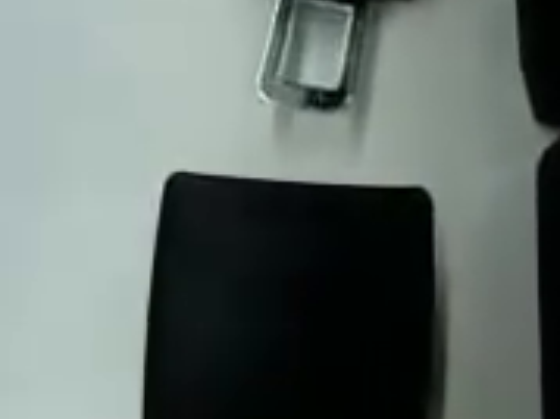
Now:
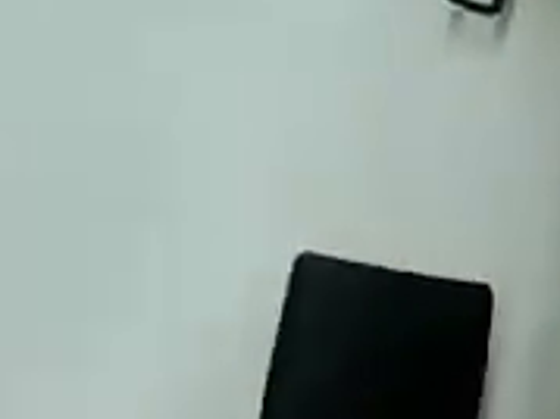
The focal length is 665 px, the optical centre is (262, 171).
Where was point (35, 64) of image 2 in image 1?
out of view
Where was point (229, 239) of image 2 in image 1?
[100, 172]
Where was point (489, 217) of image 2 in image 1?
[406, 94]
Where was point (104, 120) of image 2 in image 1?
out of view
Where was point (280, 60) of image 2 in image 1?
out of view
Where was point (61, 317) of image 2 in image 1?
out of view
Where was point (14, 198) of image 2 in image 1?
out of view
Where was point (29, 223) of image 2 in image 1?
out of view
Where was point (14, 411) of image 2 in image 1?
out of view
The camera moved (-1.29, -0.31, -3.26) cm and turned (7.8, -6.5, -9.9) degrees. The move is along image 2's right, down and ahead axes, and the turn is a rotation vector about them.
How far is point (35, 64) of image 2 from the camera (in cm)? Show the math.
In image 1: out of view, so can't triangulate
Estimated depth ≈ 22.8 cm
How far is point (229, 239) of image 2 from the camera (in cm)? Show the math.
In image 1: (100, 172)
Lens distortion: small
Corrected for the turn = (100, 172) rotated by (-7.8, 6.5, 9.9) degrees = (171, 241)
Disparity in x = 171 - 229 = -58 px
Pixels from centre = 171 - 262 = -91 px
Depth = (focal length × move right - pixels from centre × move ahead) / disparity = (665 × (-1.29) - (-91) × (-3.26)) / (-58) = (-857.85 - 296.66) / (-58) = -1154.51 / (-58) = 19.9 cm
